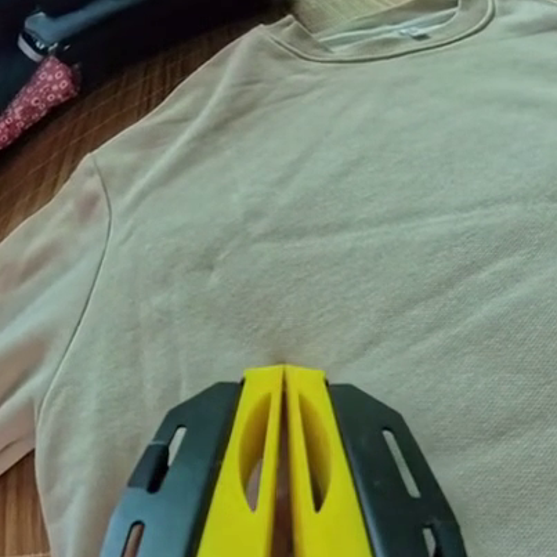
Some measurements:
From where the picture was taken, point (78, 143) is about 47 centimetres away.
From where the picture was taken, point (532, 196) is about 19 centimetres away.
From where the picture was taken, point (546, 172) is about 20 centimetres away.
From where the picture was taken, point (228, 491) is about 7 centimetres away.
